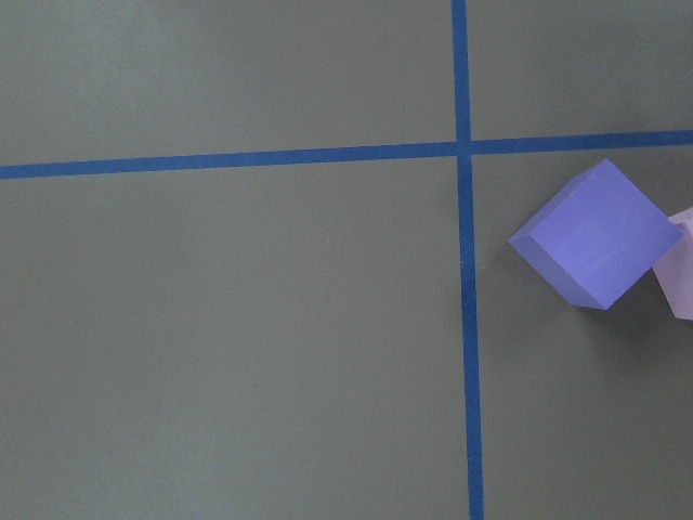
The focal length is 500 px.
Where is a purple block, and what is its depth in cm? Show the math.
Pixel: (600, 233)
Endpoints: (550, 283), (640, 193)
Size in pixels = √((640 - 550)² + (283 - 193)²) = 127 px
Real size ≈ 7.4 cm
Depth = focal length · real size / size in pixels = 500 · 7.4 / 127 = 29.1 cm
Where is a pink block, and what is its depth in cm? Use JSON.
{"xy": [675, 268], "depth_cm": 30.8}
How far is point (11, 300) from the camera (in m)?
0.381
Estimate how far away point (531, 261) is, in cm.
33.6
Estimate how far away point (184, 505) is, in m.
0.366
